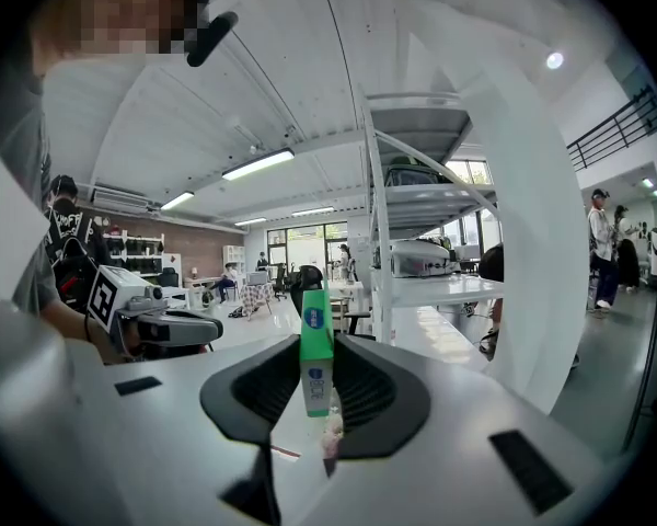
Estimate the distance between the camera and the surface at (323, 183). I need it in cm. Roughly 363 cm.
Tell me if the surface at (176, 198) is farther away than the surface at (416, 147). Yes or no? Yes.
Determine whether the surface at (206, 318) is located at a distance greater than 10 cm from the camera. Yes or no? Yes.
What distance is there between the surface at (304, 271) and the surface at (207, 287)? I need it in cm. Best guess: 478 cm.
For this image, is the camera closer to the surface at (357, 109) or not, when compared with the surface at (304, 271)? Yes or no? No.
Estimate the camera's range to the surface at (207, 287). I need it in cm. It's about 442 cm away.
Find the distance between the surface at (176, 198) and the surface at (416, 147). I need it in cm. ~408 cm
